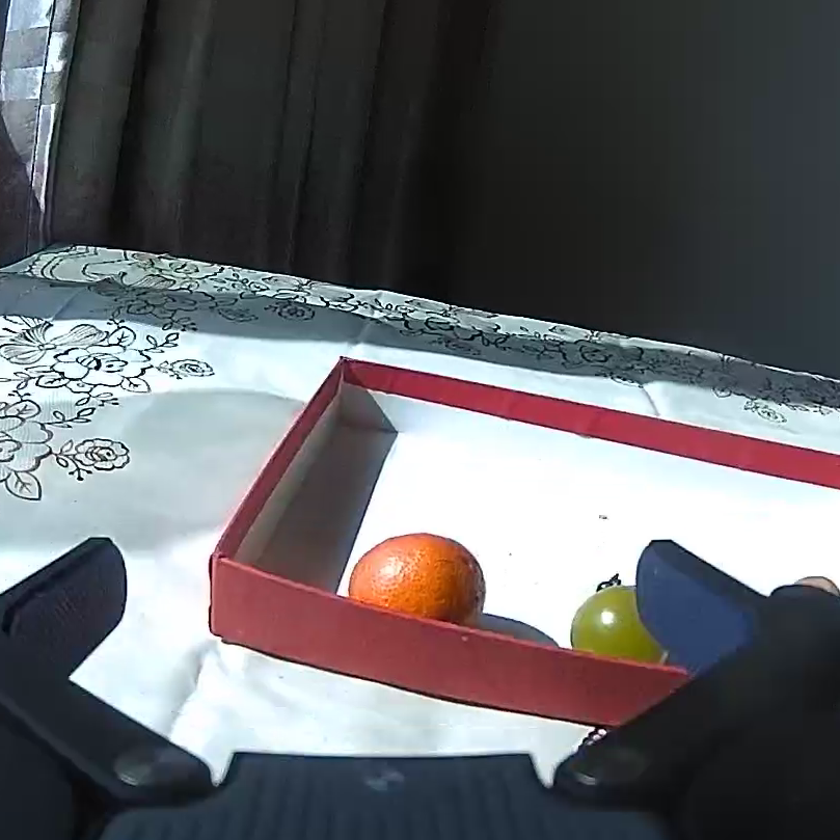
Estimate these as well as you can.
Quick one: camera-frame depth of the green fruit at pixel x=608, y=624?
Roughly 0.234m.

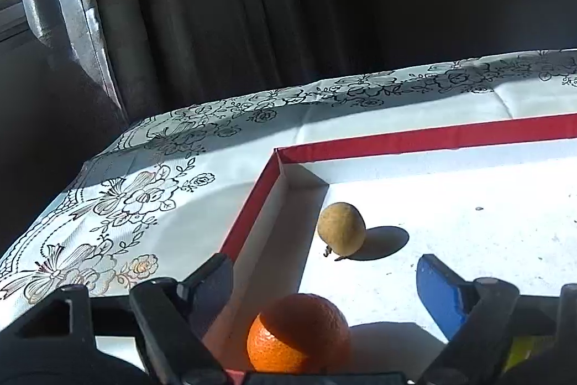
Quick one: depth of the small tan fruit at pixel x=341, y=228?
Roughly 0.224m.

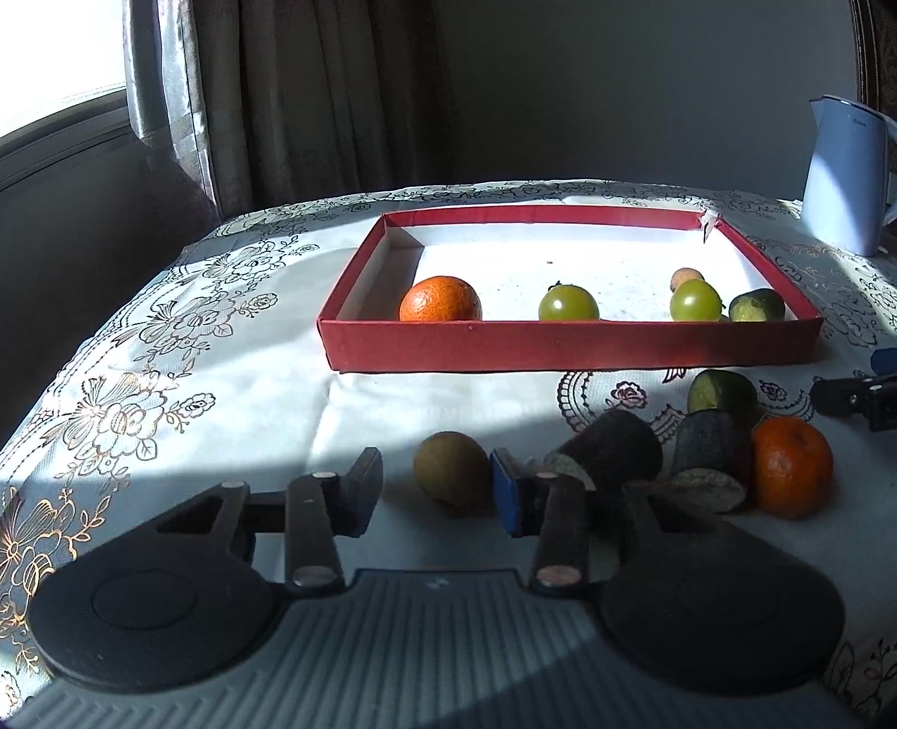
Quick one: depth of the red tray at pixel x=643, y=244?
Roughly 0.340m.

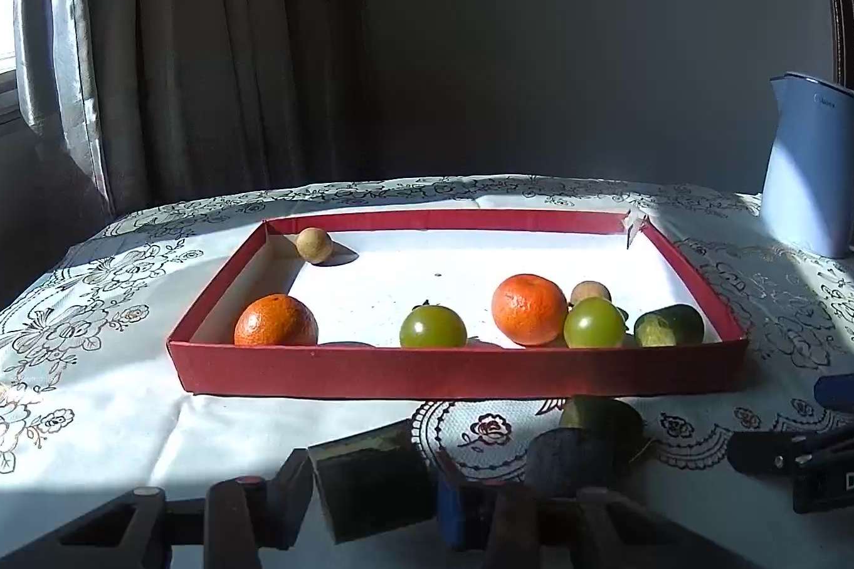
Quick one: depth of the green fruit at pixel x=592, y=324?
Roughly 0.228m.

